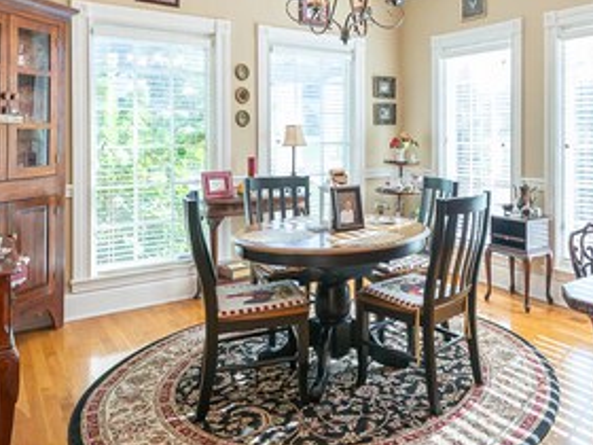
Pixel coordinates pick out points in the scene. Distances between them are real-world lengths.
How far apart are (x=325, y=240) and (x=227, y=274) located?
1.96 metres

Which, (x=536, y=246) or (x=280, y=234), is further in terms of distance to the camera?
(x=536, y=246)

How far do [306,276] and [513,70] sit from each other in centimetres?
245

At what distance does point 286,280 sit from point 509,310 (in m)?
1.83

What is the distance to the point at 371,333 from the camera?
3.68 metres

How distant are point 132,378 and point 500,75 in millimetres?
3430

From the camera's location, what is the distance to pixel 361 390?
119 inches

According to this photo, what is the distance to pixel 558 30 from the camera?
12.6ft

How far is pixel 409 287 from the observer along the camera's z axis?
2.99 m

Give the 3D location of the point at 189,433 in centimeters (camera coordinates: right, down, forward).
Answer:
(-42, 89, 278)

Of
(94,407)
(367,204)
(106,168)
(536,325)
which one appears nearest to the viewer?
(94,407)

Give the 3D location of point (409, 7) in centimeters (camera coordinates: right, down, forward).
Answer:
(113, -214, 536)

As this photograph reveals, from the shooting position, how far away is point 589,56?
3703 millimetres

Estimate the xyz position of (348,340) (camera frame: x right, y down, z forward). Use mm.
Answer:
(325, 649, 3362)

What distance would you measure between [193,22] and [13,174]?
1702 millimetres

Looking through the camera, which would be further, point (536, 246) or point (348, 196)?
point (536, 246)

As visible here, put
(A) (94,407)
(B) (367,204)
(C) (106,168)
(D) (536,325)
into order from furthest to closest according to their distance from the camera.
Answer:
(B) (367,204)
(C) (106,168)
(D) (536,325)
(A) (94,407)

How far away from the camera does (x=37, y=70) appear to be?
12.6 feet

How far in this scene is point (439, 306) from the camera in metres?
2.76

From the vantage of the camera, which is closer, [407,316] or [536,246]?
[407,316]

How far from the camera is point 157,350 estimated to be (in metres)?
3.78

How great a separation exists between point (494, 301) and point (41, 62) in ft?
11.6

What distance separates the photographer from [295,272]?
348 cm
